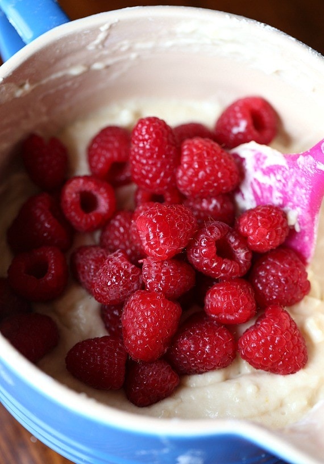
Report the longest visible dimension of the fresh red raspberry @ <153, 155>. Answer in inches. about 1 inch
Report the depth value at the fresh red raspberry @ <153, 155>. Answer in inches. about 10 inches
